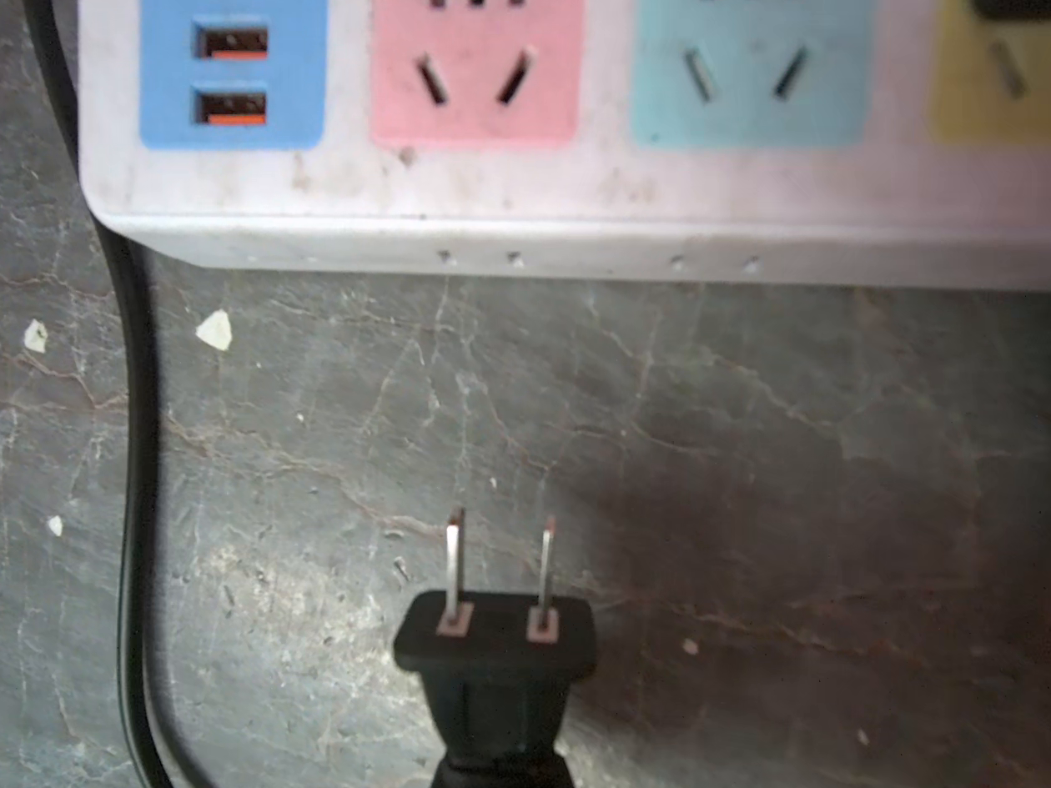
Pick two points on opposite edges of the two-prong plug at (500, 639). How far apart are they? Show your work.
Real span ≈ 2.7 cm
Edge pixels: (414, 599), (580, 677)
Span in the image = √((580 − 414)² + (677 − 599)²) = 183 px
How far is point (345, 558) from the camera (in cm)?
13.0
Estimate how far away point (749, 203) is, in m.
0.09
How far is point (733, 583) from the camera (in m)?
0.12
